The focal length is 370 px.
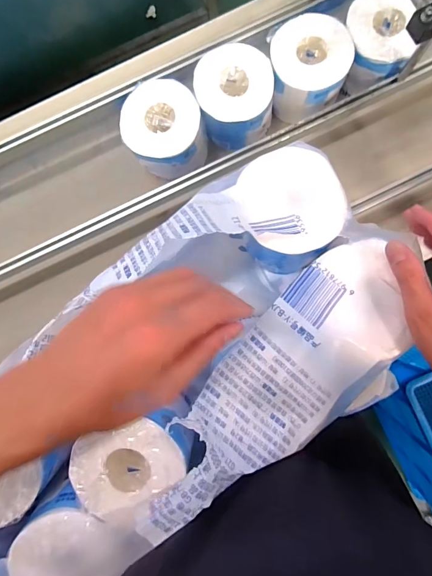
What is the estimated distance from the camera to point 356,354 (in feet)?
1.102

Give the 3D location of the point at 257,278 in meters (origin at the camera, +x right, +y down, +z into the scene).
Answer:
(0.053, -0.013, 0.458)

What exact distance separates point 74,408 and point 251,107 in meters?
0.428

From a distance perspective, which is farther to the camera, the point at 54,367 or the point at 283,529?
the point at 283,529

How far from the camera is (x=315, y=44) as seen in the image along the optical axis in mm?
472

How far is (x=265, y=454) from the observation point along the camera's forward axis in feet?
1.135

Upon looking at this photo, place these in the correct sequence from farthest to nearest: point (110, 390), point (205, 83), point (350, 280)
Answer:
point (205, 83) > point (350, 280) > point (110, 390)

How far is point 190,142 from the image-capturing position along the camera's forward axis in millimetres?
490

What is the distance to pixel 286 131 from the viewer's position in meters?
0.503

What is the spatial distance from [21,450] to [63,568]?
0.708ft

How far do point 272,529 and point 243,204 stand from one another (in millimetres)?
264

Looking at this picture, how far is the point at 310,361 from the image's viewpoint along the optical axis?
34.3cm

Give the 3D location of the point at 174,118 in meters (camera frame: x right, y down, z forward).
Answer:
(-0.057, -0.236, 0.488)

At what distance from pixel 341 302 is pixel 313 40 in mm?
376

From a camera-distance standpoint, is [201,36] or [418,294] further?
[201,36]

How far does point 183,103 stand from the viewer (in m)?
0.486

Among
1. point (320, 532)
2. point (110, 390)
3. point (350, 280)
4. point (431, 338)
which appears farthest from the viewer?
point (350, 280)

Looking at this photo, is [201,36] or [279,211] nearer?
[279,211]

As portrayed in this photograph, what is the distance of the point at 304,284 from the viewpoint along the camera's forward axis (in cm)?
34.4

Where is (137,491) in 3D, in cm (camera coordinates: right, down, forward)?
(-7.6, 19.6, 38.3)

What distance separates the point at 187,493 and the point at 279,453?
0.089m

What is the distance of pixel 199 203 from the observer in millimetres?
341

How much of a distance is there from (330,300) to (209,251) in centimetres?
18.5
